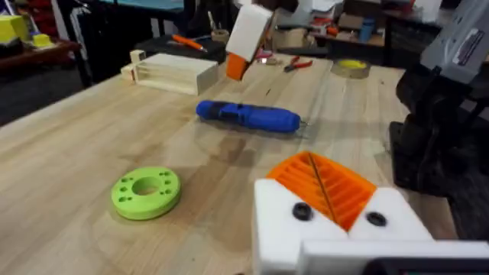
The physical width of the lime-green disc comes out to 0.09 m.
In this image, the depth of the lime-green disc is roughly 0.39 m.
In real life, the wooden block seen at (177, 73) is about 0.21 m long.
